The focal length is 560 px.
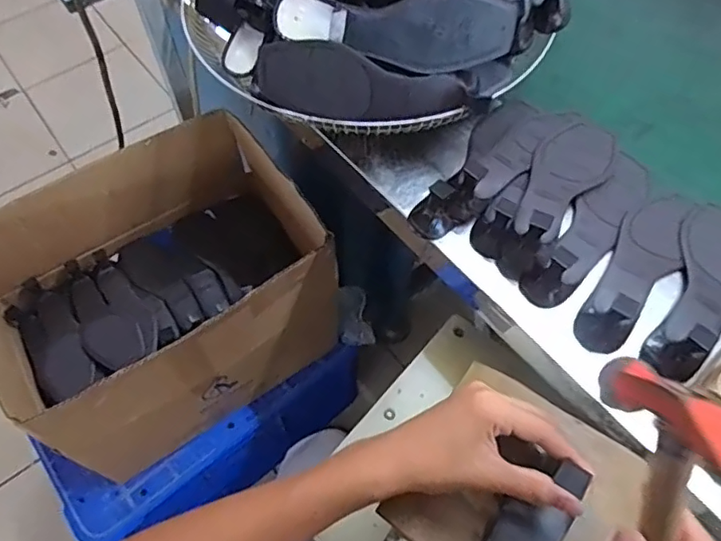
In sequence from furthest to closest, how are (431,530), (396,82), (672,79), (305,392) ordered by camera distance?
(305,392) → (672,79) → (396,82) → (431,530)

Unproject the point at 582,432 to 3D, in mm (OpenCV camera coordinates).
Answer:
(170, 125, 442)

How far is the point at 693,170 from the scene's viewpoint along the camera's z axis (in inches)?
26.14

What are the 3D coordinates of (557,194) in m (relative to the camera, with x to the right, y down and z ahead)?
(0.201, -0.079, 0.591)

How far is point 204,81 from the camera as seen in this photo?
2.830 ft

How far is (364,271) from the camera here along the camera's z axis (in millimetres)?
1092

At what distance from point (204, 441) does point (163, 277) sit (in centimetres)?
29.8

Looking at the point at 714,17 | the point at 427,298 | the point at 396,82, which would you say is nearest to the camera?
the point at 396,82

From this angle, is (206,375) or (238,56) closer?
(238,56)

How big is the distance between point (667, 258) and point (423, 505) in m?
0.344

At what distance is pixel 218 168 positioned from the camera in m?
0.923

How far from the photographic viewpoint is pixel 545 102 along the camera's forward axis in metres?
0.703

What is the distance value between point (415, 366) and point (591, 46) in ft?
1.685

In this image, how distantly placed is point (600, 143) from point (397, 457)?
43.9 cm

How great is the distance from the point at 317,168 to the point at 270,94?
16.54 inches

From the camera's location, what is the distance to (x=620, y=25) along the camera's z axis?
83.2cm

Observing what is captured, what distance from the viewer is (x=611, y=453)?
428mm

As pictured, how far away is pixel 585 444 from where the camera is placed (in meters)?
0.436

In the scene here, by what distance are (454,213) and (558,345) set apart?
0.563 ft

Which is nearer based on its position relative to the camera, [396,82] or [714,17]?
[396,82]

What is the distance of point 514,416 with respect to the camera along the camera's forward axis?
1.272 feet

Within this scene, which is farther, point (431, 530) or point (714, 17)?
point (714, 17)

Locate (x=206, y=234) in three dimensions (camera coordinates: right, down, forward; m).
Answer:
(-0.276, -0.064, 0.986)
